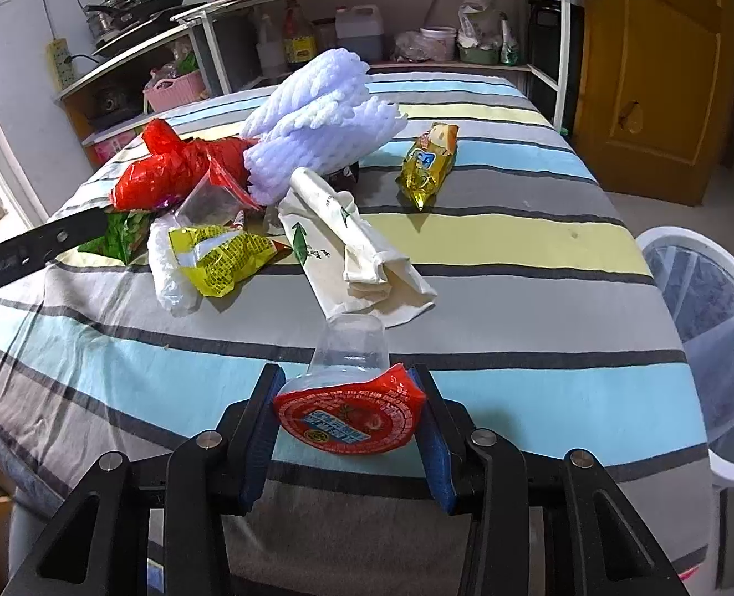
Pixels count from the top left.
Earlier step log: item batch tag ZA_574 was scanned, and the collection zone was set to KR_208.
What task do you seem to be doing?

I seem to be clearing used packaging and other items off the striped surface.

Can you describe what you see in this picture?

A black gripper holds a clear plastic cup with a red printed lid above a striped cloth surface scattered with wrappers, a beige cloth and a white braided item, with a bin on the right and shelves behind.

Could you check if point (402, 56) is closer to the camera than 73 centimeters?

no

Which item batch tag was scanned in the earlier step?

Batch tag ZA_574

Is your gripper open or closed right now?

It is closed around an object, with a jaw on each side of it.

Do you think the red lid at (349, 410) or the striped table at (510, 276) is closer to the camera?

red lid

